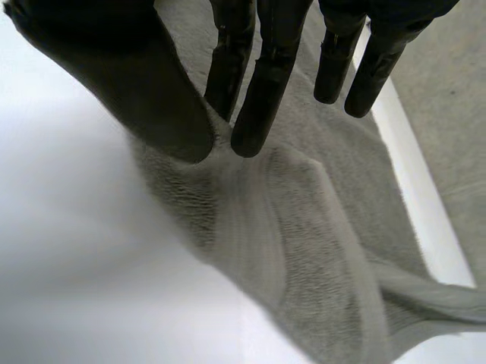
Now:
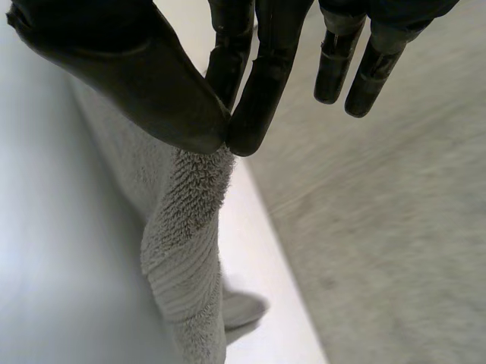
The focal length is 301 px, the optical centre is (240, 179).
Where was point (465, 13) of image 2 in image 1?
out of view
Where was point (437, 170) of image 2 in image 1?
out of view
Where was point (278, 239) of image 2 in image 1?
[454, 227]
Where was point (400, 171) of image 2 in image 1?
out of view
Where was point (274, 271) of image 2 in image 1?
[454, 266]
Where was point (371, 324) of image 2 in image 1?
out of view
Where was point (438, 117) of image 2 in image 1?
out of view
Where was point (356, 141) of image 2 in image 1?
out of view
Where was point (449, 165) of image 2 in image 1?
out of view
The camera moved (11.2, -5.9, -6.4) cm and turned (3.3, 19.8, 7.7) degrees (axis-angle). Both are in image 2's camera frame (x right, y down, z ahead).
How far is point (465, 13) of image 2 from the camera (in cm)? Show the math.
Match in image 1: out of view, so can't triangulate
Depth by eye ≈ 62.3 cm
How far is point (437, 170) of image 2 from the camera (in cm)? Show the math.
Match in image 1: out of view, so can't triangulate
Depth by eye ≈ 57.7 cm
